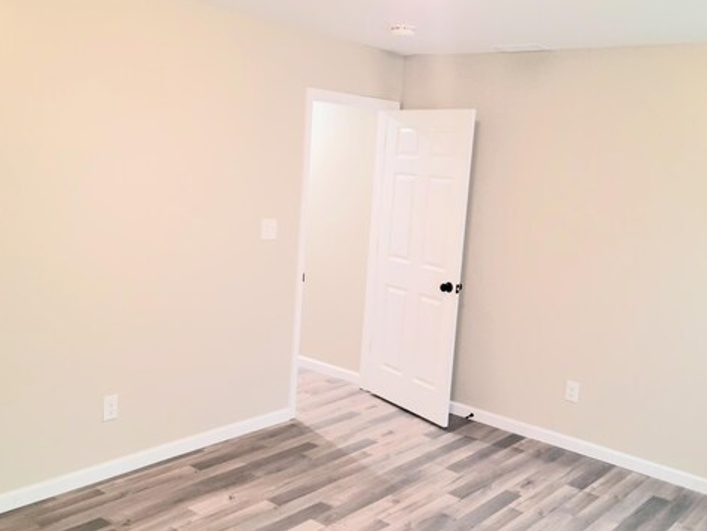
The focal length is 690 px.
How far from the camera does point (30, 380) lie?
10.1 feet

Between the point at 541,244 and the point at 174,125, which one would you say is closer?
the point at 174,125

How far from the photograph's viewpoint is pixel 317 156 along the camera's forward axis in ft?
17.4

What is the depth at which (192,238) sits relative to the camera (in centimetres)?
366

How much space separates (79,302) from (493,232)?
8.37 ft

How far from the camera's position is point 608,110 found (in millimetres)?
3932

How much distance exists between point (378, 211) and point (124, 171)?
200 centimetres

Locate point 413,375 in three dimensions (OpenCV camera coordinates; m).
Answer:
(0.41, 0.74, 4.64)

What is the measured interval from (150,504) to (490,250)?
2548 millimetres

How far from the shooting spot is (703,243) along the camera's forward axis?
143 inches

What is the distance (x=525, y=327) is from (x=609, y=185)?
3.37 ft

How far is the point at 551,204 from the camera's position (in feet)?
13.7

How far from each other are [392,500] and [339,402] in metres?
1.39

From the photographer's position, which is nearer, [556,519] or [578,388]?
[556,519]

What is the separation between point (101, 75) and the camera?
10.4 feet

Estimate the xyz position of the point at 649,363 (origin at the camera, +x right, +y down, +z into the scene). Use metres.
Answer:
(1.68, 0.55, 3.87)

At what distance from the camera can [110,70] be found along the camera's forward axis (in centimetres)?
319

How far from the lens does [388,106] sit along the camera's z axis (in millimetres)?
4720

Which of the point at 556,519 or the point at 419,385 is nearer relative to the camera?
the point at 556,519

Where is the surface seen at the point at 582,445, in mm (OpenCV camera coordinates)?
(1398, 1095, 4168)

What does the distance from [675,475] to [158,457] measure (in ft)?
9.34
